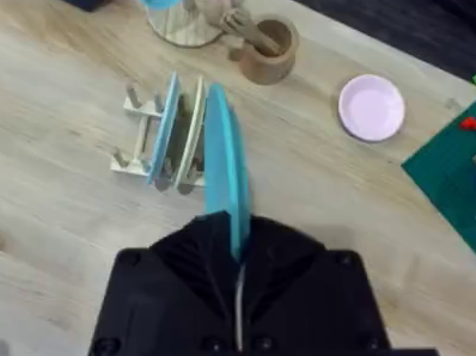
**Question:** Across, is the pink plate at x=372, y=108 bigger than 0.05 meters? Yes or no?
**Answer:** yes

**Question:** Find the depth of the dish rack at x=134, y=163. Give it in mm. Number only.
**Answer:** 471

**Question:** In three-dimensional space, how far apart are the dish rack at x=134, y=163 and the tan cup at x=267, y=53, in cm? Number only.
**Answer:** 18.8

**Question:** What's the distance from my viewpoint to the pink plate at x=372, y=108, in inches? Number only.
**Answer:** 20.2

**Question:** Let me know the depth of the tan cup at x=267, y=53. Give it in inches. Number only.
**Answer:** 18.9

